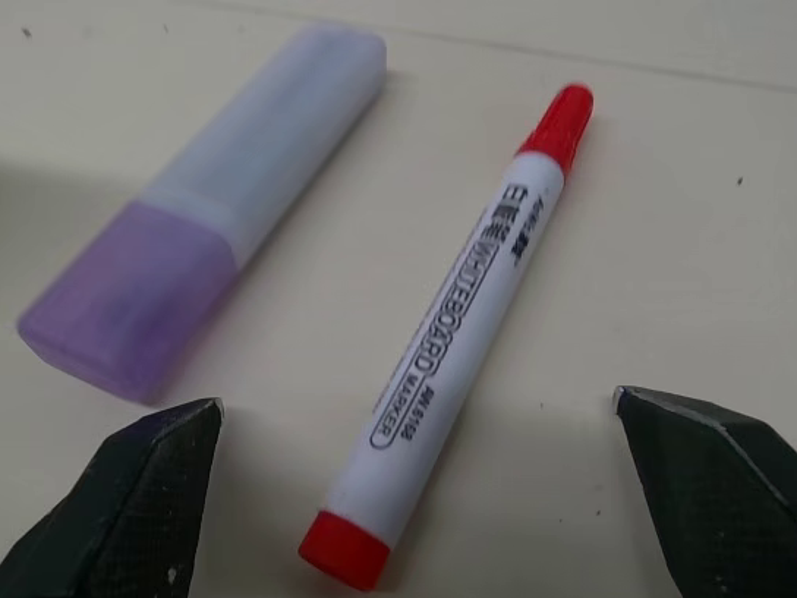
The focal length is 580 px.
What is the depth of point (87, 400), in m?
0.112
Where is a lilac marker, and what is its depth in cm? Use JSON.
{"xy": [204, 205], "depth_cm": 11.8}
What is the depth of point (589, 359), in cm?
11.9
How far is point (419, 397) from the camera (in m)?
0.102
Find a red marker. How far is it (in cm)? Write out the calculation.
Position in the image: (459, 301)
Edge pixels: (425, 315), (488, 347)
Span in the image = sqrt((488 - 425)**2 + (347 - 315)**2) = 71 px
Actual span ~ 1.4 cm
Distance = focal length * actual span / span in the image = 580 * 1.4 / 71 = 11.4 cm
